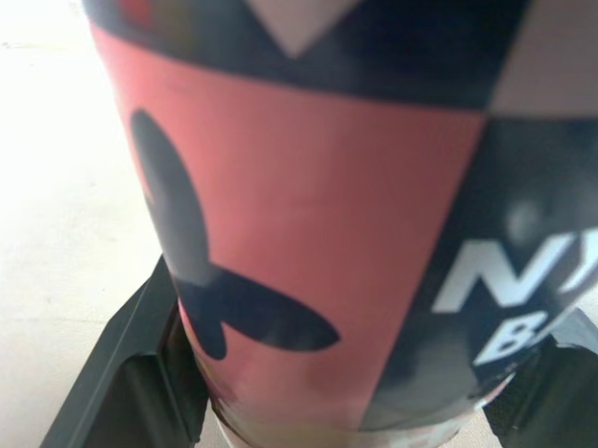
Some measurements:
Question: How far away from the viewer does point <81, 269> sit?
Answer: 11.6 centimetres

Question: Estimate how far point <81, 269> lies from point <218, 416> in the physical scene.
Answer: 7.3 centimetres

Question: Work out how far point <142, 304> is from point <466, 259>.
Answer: 5.0 centimetres

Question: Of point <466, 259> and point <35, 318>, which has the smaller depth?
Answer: point <466, 259>

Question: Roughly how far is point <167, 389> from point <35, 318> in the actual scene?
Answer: 6.8 centimetres

